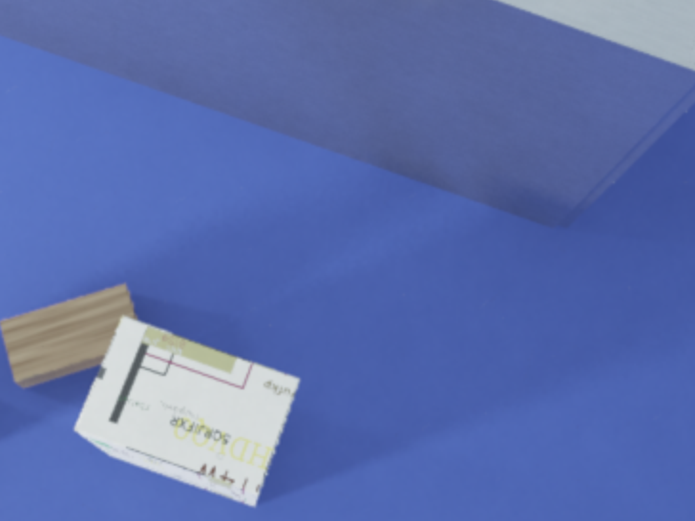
<question>Measure the straight-line distance from the block located at (65, 334) to the spot at (674, 189). Answer in cm.</question>
<answer>roughly 43.1 cm</answer>
<question>From where the camera stands, is the box located at (188, 411) or the spot at (585, 214) closer?</question>
<answer>the box located at (188, 411)</answer>
<question>Distance, the spot at (581, 186) to the box located at (188, 411)? Answer in cm.</question>
<answer>roughly 28.7 cm</answer>
<question>What distance separates the block located at (65, 334) from the camera? Answer in cm.</question>
<answer>roughly 75.6 cm</answer>
<question>How long would a straight line from the spot at (663, 312) to the spot at (590, 478) be? Answer in cm.</question>
<answer>roughly 12.7 cm</answer>
<question>dist the spot at (195, 90) to the spot at (476, 176)? Answer in cm.</question>
<answer>roughly 19.8 cm</answer>
<question>I want to know how far the spot at (581, 186) is from the camera. Answer in cm.</question>
<answer>roughly 73.8 cm</answer>
<question>From the camera's point of view, is the spot at (195, 90) more than 110 cm away?</question>
<answer>nope</answer>
